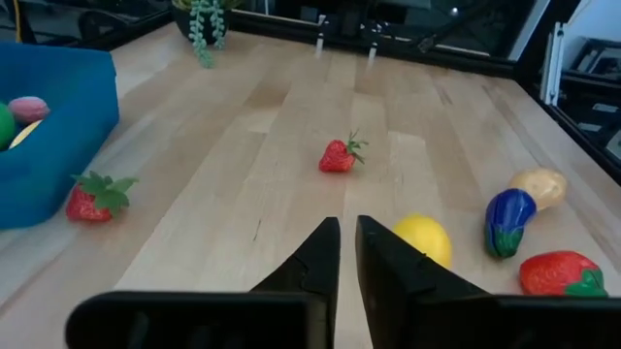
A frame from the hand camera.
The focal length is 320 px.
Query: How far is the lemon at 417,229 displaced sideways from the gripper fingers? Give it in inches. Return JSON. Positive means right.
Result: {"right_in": 2.4}
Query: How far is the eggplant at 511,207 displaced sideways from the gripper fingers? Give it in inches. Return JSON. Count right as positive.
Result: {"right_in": 6.2}
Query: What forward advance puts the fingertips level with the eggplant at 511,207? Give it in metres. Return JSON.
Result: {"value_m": 0.143}
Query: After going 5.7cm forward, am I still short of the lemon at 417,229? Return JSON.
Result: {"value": true}
